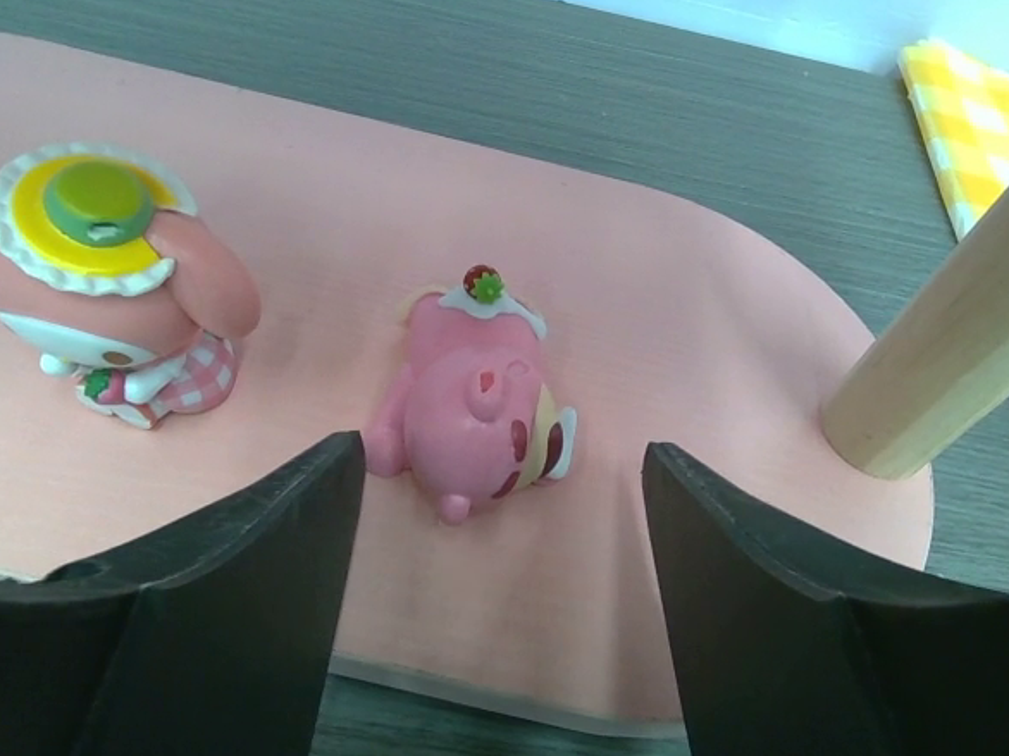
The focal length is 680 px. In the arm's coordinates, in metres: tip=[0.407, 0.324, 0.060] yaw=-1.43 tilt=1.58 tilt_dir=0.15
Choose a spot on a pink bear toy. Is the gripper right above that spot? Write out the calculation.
Pink bear toy: at (482, 398)
Where the gripper would land: (498, 461)
Offset right in the image ≈ -0.005 m
Offset up in the image ≈ 0.001 m
Image right, in the arm's axes = (cos(yaw), sin(yaw)) = (cos(-1.43), sin(-1.43)) = (0.140, -0.990)
Image up, in the arm's axes = (-sin(yaw), cos(yaw)) = (0.990, 0.140)
Move = offset right × image right + offset up × image up = -0.005 × (0.140, -0.990) + 0.001 × (0.990, 0.140) = (0.000, 0.005) m
New position = tip + move = (0.407, 0.324) + (0.000, 0.005) = (0.407, 0.329) m
Length of the move = √(0.000² + 0.005²) = 0.005 m
Lined up (within 0.02 m)? 0.005 < 0.02, so yes
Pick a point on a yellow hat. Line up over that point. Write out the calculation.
Yellow hat: at (102, 278)
Where the gripper would land: (498, 461)
Offset right in the image ≈ -0.073 m
Offset up in the image ≈ 0.004 m
Image right, in the arm's axes = (cos(yaw), sin(yaw)) = (cos(-1.43), sin(-1.43)) = (0.140, -0.990)
Image up, in the arm's axes = (-sin(yaw), cos(yaw)) = (0.990, 0.140)
Move = offset right × image right + offset up × image up = -0.073 × (0.140, -0.990) + 0.004 × (0.990, 0.140) = (-0.006, 0.073) m
New position = tip + move = (0.407, 0.324) + (-0.006, 0.073) = (0.401, 0.397) m
Length of the move = √((-0.006)² + 0.073²) = 0.073 m
Lined up already (within 0.02 m)? 0.073 ≥ 0.02, so no
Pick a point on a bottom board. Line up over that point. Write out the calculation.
Bottom board: at (679, 312)
Where the gripper would land: (498, 461)
Offset right in the image ≈ 0.056 m
Offset up in the image ≈ 0.067 m
Image right, in the arm's axes = (cos(yaw), sin(yaw)) = (cos(-1.43), sin(-1.43)) = (0.140, -0.990)
Image up, in the arm's axes = (-sin(yaw), cos(yaw)) = (0.990, 0.140)
Move = offset right × image right + offset up × image up = 0.056 × (0.140, -0.990) + 0.067 × (0.990, 0.140) = (0.074, -0.046) m
New position = tip + move = (0.407, 0.324) + (0.074, -0.046) = (0.481, 0.278) m
Length of the move = √(0.074² + (-0.046)²) = 0.087 m
Lined up already (within 0.02 m)? 0.087 ≥ 0.02, so no
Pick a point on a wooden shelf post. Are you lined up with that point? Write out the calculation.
Wooden shelf post: at (966, 338)
Where the gripper would land: (498, 461)
Offset right in the image ≈ 0.097 m
Offset up in the image ≈ 0.018 m
Image right, in the arm's axes = (cos(yaw), sin(yaw)) = (cos(-1.43), sin(-1.43)) = (0.140, -0.990)
Image up, in the arm's axes = (-sin(yaw), cos(yaw)) = (0.990, 0.140)
Move = offset right × image right + offset up × image up = 0.097 × (0.140, -0.990) + 0.018 × (0.990, 0.140) = (0.031, -0.094) m
New position = tip + move = (0.407, 0.324) + (0.031, -0.094) = (0.438, 0.230) m
Length of the move = √(0.031² + (-0.094)²) = 0.099 m
Lined up (within 0.02 m)? 0.099 ≥ 0.02, so no
